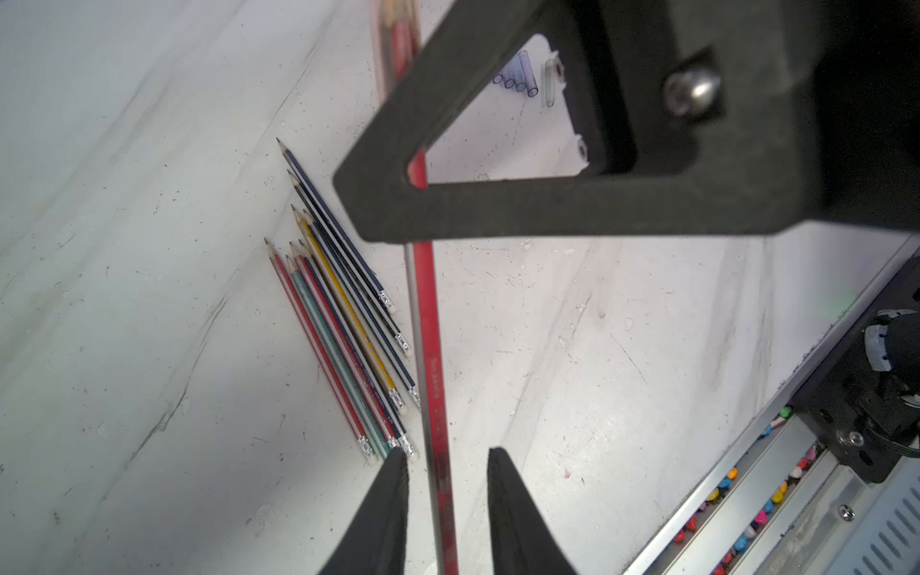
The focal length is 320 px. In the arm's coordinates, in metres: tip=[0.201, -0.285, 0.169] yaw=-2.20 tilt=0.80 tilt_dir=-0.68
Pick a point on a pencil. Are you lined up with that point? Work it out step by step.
Pencil: pixel (356, 426)
Where the gripper would land if lowered straight down: (452, 466)
Offset right in the picture ≈ -0.061 m
Offset up in the picture ≈ 0.001 m
Picture right, in the arm's axes = (cos(yaw), sin(yaw)) = (cos(-2.20), sin(-2.20)) = (-0.589, -0.808)
Picture up, in the arm's axes = (-sin(yaw), cos(yaw)) = (0.808, -0.589)
Move = offset right * picture right + offset up * picture up = -0.061 * (-0.589, -0.808) + 0.001 * (0.808, -0.589) = (0.037, 0.049) m
Goal = tip + move = (0.201, -0.285) + (0.037, 0.049) = (0.238, -0.236) m
Distance to move = sqrt(0.037^2 + 0.049^2) = 0.061 m
Lined up (within 0.02 m)? 0.061 >= 0.02, so no
